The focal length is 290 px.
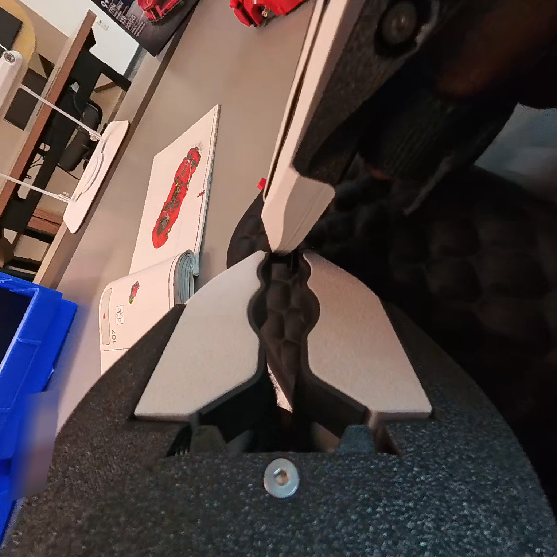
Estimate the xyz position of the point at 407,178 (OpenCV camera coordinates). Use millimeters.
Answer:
(35, -27, 80)

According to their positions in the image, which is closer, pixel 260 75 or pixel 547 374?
pixel 547 374

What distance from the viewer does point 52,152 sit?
1.453 meters

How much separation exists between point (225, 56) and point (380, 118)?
359mm

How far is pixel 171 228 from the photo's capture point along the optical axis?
0.293 m

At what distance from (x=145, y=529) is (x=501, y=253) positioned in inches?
4.58

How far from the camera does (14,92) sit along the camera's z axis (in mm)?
447

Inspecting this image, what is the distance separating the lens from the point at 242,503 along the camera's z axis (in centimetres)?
4.7

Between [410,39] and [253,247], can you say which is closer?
[410,39]

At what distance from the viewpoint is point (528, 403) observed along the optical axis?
0.083 meters

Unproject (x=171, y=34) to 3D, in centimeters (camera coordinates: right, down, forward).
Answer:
(-19.1, -43.1, 51.5)

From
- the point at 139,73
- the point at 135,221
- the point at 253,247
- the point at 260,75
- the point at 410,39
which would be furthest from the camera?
the point at 139,73

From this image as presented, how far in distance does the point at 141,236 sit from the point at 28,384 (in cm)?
22.5

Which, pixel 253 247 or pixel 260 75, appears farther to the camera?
pixel 260 75

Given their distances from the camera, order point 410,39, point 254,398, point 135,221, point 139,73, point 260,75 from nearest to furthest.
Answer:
1. point 410,39
2. point 254,398
3. point 260,75
4. point 135,221
5. point 139,73

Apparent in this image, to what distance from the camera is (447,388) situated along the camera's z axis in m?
0.068

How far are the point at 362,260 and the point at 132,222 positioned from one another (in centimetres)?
33.3

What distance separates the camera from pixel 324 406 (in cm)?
7.1

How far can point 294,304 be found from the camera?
145 mm

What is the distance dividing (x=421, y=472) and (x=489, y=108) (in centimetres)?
7.9

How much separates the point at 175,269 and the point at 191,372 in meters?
0.166

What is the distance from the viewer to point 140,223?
1.150 ft

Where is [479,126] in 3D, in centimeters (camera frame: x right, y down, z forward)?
(5.0, -3.8, 7.1)
